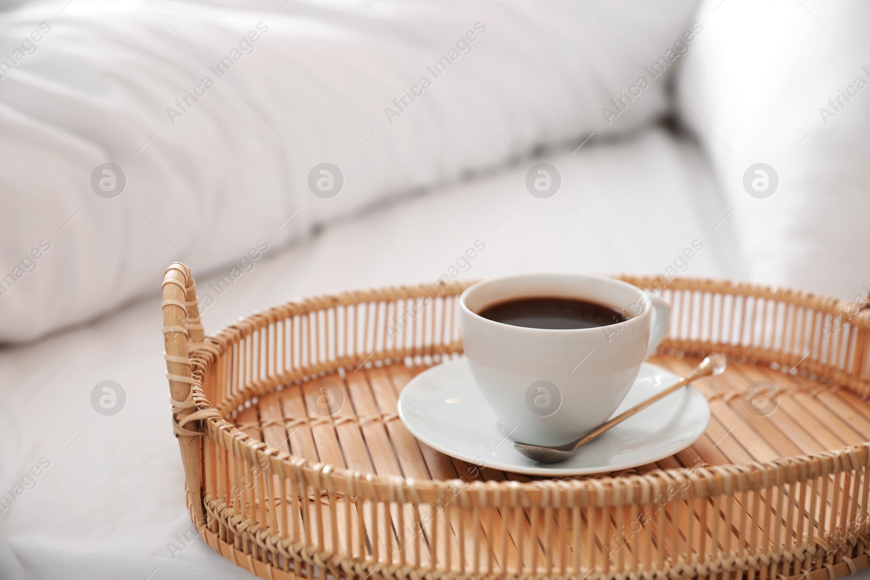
### Estimate the camera's range to the tray handle at column 181, row 374. [m] Just the number.
0.478

### Estimate the camera's range to the white ceramic cup at column 559, row 359. [m] Just the number.
0.486

### Estimate the camera's range to the cup handle at column 659, row 323. [m] Just the number.
0.545

### Estimate the camera's range to the white saucer at column 487, row 442. [m] Just the number.
0.519

### Estimate the camera's range to the black coffee in cup at column 552, row 312. [m] Just the number.
0.538

### Estimate the camera's range to the spoon handle at column 651, row 400. [m] Just the number.
0.530

